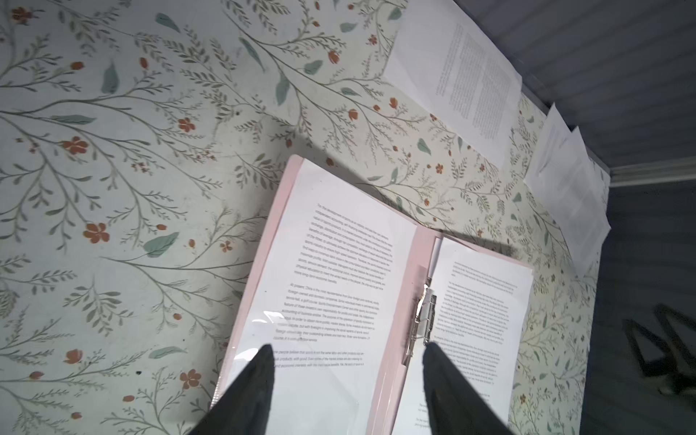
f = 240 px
If I'm looking through this camera, how far away is the pink folder? Tell me briefly.
Answer: It's roughly 36.5 centimetres from the lens.
How far is the floral table cover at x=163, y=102 displaced sideways from the gripper fingers? Tell me briefly.
Answer: Close to 18.5 centimetres left.
left/right + up/down from the tool axis to the pink folder
Tell me briefly.
Answer: 6.9 centimetres right and 26.7 centimetres down, then it's aligned.
